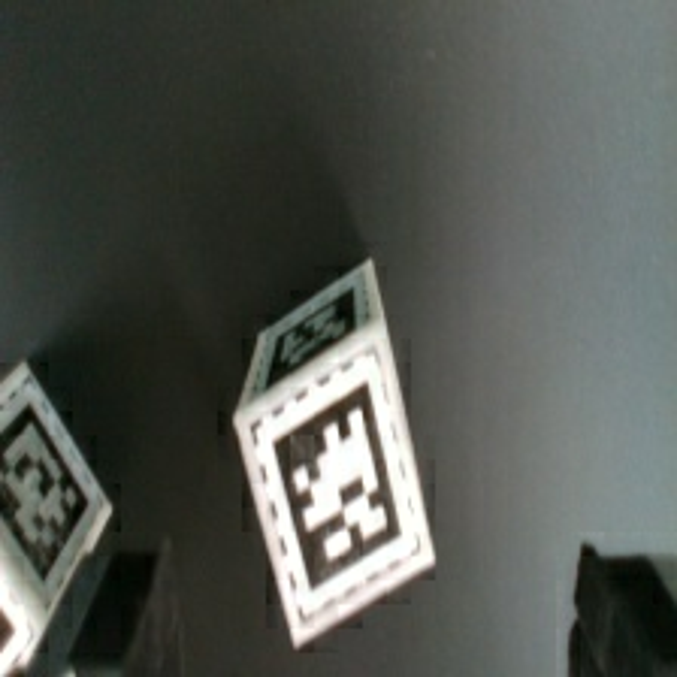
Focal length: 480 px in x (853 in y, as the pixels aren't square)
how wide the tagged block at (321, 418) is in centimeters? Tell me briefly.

Something like 3.1 centimeters.

